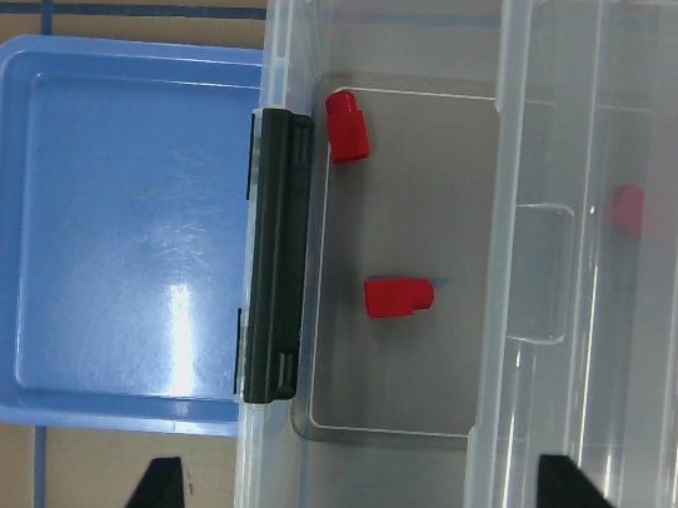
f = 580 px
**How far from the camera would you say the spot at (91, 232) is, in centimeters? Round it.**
52 centimeters

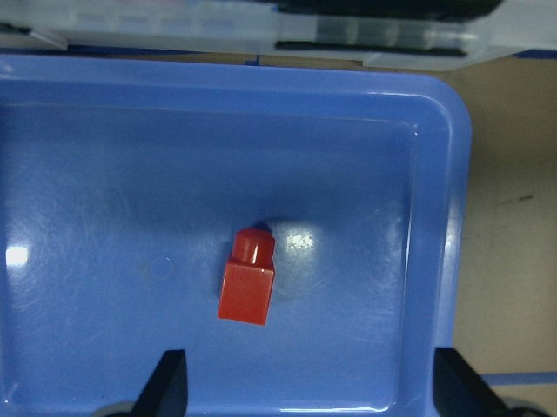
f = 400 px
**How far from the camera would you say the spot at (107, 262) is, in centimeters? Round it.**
28 centimeters

